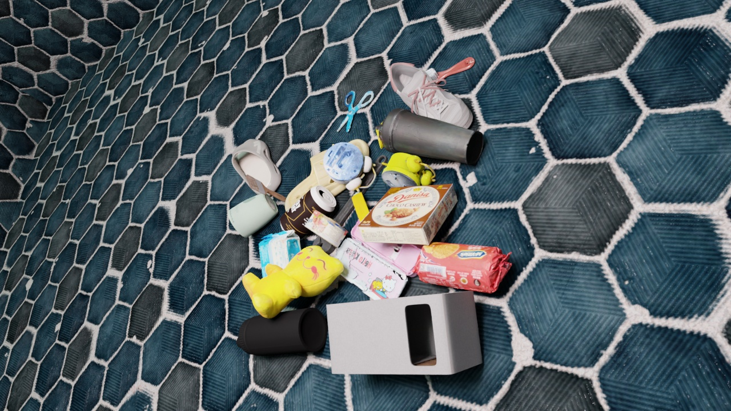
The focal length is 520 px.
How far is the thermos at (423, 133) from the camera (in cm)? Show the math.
Edge pixels: (375, 127), (483, 144)
Real size across the view ≈ 22.1 cm
Size in the image = √((483 - 375)² + (144 - 127)²) = 109 px
Distance from the camera = focal length × real size / size in the image = 520 × 22.1 / 109 = 105.4 cm
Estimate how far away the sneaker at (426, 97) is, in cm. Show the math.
Edge pixels: (389, 66), (472, 66)
Real size across the view ≈ 17.6 cm
Size in the image = 472 - 389 = 83 px
Distance from the camera = focal length × real size / size in the image = 520 × 17.6 / 83 = 110.3 cm
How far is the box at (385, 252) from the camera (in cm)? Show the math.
Edge pixels: (340, 245), (415, 275)
Real size across the view ≈ 16.4 cm
Size in the image = √((415 - 340)² + (275 - 245)²) = 81 px
Distance from the camera = focal length × real size / size in the image = 520 × 16.4 / 81 = 105.3 cm
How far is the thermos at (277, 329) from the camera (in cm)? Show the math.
Edge pixels: (238, 334), (327, 328)
Real size across the view ≈ 18.4 cm
Size in the image = √((327 - 238)² + (334 - 328)²) = 89 px
Distance from the camera = focal length × real size / size in the image = 520 × 18.4 / 89 = 107.5 cm
